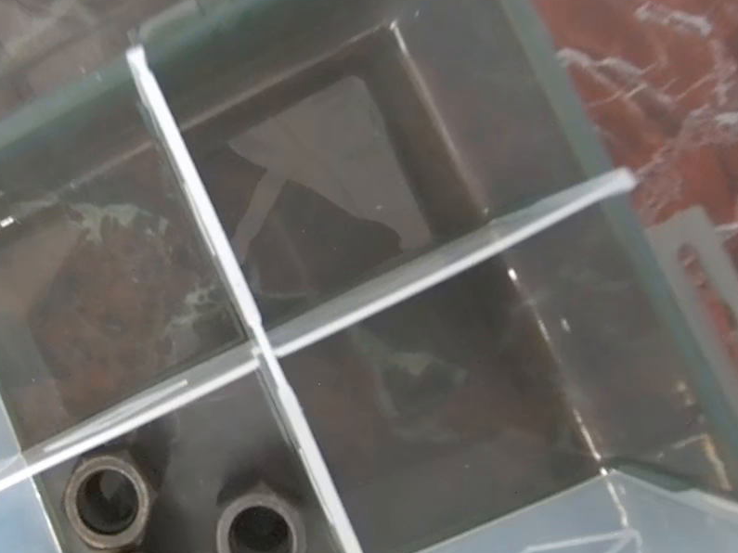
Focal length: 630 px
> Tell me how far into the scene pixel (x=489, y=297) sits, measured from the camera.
7.4 in.
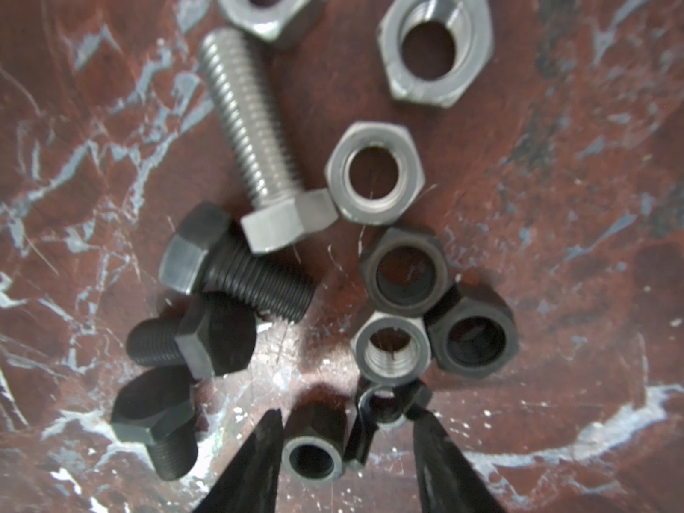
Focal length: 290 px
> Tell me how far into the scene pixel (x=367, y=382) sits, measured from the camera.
4.1 in.
